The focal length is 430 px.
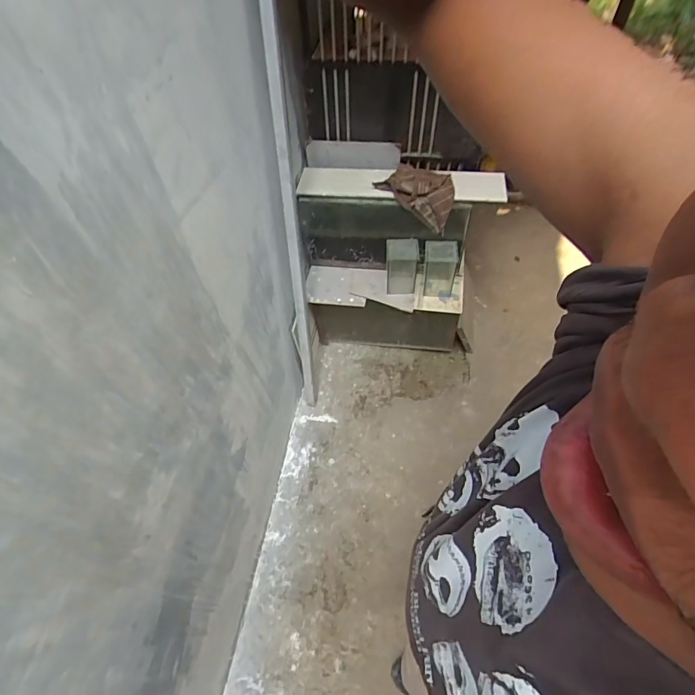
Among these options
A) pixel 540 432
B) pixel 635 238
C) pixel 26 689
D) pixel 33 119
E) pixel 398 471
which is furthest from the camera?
pixel 398 471

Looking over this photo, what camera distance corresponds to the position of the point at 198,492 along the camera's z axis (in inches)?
38.95

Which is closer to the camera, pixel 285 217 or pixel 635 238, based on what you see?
pixel 635 238

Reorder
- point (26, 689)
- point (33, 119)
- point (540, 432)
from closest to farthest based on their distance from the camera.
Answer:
point (540, 432)
point (33, 119)
point (26, 689)

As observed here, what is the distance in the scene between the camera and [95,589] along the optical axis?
68.6cm

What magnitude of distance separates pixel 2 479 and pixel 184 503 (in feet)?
1.542

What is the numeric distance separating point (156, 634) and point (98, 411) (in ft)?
1.738

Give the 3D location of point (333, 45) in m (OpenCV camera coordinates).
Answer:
(-0.039, -0.851, 1.210)

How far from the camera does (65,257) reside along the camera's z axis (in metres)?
0.574

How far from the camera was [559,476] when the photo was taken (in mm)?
106

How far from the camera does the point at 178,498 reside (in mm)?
912

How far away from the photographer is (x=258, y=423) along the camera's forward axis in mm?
1340

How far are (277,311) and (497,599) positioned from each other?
122.5cm

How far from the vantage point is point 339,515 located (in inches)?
60.29

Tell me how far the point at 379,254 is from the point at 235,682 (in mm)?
1429

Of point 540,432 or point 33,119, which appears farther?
point 33,119

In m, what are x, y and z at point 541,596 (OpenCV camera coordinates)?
(0.119, 0.153, 0.264)

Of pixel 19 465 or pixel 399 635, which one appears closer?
pixel 19 465

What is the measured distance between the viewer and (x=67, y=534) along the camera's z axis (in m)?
0.616

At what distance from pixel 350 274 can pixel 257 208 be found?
24.57 inches

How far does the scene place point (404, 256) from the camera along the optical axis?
1525mm

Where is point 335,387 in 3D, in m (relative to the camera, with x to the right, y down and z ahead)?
(-0.050, 0.166, 1.789)

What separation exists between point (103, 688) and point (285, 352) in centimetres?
97.0
